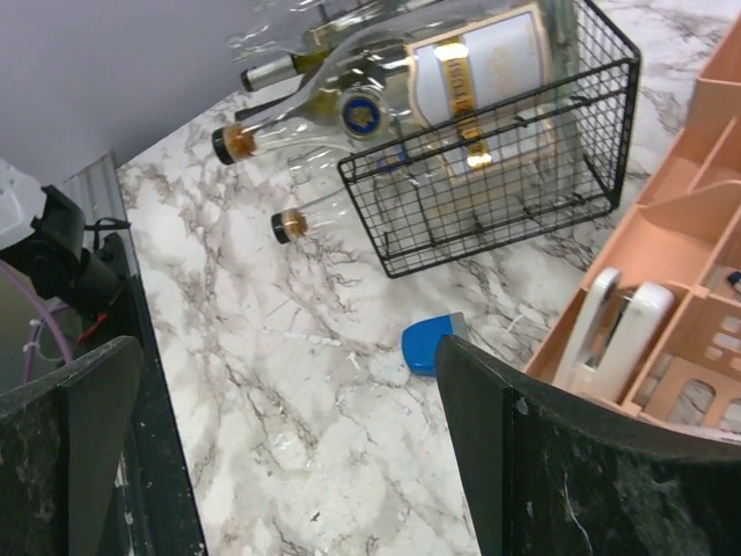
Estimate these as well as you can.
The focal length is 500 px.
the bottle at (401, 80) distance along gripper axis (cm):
22.1
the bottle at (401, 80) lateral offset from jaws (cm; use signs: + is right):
6.5
